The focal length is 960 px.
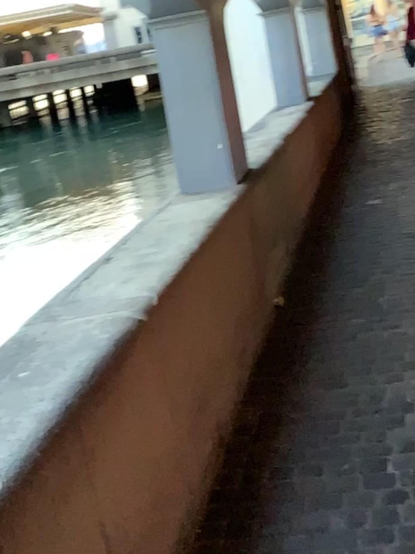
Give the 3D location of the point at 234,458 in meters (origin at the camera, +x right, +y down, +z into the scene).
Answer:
(0.09, 0.59, 3.25)

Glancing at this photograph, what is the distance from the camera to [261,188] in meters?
4.76

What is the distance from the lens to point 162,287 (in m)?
3.01

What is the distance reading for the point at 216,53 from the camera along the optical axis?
14.9ft

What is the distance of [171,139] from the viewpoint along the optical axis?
4632mm

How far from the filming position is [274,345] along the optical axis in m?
4.22

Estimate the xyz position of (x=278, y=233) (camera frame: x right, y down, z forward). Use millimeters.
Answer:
(369, -224, 4945)

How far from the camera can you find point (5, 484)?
1828 millimetres

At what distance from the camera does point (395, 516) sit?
8.89 ft

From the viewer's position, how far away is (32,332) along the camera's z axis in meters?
2.68

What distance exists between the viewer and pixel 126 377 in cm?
247
